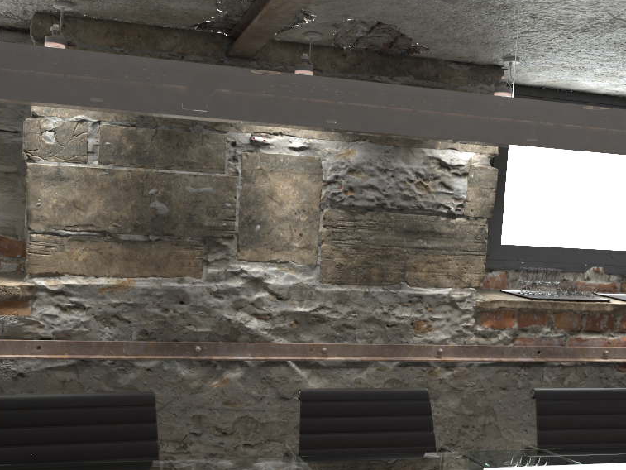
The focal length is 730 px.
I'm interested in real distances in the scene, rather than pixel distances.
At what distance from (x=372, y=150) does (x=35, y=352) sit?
166cm

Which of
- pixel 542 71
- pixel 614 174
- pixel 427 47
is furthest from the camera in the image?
pixel 614 174

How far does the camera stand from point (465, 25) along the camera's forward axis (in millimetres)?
2727

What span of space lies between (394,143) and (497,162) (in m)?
0.81

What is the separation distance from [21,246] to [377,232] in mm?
1596

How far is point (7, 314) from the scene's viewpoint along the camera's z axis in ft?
9.45

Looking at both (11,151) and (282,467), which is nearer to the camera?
(282,467)

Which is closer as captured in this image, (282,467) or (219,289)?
(282,467)

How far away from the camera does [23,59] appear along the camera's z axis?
145 cm

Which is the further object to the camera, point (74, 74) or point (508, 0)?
point (508, 0)

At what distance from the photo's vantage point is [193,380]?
10.2ft

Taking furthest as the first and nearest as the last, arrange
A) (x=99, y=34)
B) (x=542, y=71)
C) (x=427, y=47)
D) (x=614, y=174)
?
1. (x=614, y=174)
2. (x=542, y=71)
3. (x=427, y=47)
4. (x=99, y=34)

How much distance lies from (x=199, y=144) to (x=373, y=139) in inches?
30.5

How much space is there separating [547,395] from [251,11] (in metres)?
1.77

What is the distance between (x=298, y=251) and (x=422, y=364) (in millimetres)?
793

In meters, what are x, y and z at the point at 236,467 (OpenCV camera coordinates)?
(-0.22, 0.65, 2.05)

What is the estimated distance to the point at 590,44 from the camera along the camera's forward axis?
2.91 m

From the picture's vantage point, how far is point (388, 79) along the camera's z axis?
10.8ft

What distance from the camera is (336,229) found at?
326cm

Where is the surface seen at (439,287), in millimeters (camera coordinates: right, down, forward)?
(586, 244, 3412)

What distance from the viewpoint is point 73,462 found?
1991 millimetres

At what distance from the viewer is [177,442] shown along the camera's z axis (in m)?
3.11

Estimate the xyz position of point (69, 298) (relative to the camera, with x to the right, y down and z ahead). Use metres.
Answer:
(-0.99, 0.26, 2.95)
